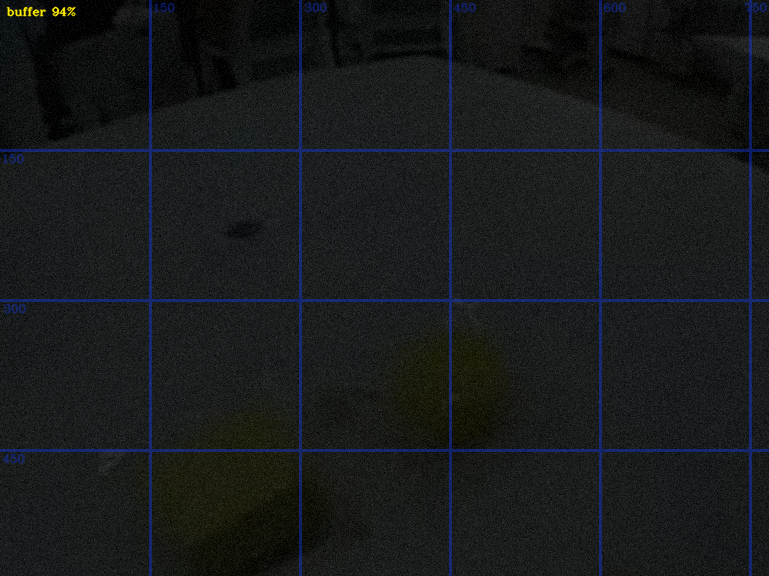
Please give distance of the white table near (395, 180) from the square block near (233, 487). 490 millimeters
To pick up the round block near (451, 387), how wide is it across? 74 millimeters
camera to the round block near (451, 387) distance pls 359 millimeters
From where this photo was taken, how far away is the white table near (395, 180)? 702 millimeters
